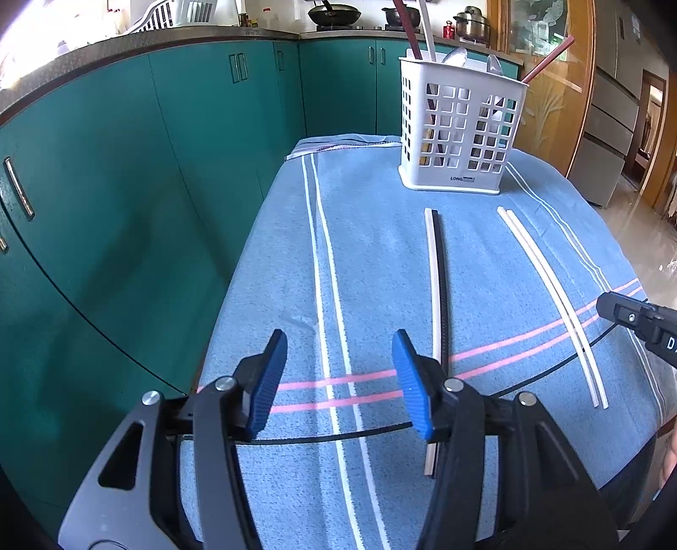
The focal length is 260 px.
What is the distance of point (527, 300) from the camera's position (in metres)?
0.184

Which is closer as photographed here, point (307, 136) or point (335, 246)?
point (335, 246)

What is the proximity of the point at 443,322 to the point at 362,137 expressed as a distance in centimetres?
35.8

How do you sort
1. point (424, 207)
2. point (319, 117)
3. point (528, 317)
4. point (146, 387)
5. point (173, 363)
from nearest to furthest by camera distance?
point (528, 317), point (424, 207), point (146, 387), point (173, 363), point (319, 117)

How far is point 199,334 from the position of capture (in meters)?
0.612

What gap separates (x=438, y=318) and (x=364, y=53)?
1.487 m

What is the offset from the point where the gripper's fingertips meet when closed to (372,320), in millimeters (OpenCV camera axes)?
(25, 2, 52)

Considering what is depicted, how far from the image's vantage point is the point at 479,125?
0.229 m

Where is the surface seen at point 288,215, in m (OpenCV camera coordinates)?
(-0.053, -0.057, 0.271)

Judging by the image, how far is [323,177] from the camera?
1.050ft

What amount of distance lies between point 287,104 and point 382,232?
1.158 meters

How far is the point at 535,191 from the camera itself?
0.299 m

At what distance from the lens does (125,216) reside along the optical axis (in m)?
0.345

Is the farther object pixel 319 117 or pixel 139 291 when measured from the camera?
pixel 319 117

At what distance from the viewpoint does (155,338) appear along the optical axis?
0.443 metres

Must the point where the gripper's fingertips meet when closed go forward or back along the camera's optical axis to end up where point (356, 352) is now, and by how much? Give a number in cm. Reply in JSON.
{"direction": "forward", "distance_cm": 3.5}

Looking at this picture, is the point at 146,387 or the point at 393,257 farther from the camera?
the point at 146,387

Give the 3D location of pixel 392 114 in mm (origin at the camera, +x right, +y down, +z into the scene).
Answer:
(316, -902, 1304)

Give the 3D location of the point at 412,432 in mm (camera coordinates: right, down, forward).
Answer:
(43, 96, 127)

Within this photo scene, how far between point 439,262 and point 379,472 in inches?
6.80

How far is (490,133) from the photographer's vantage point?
23.3cm

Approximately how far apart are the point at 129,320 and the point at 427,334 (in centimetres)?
50.2

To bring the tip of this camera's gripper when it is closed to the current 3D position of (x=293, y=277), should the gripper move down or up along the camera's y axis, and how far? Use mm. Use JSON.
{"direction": "up", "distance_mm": 28}

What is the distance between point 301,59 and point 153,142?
3.862 ft

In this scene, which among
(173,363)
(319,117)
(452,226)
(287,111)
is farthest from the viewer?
(319,117)

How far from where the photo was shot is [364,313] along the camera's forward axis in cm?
18.7

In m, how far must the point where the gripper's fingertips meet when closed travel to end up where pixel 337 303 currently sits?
0.064
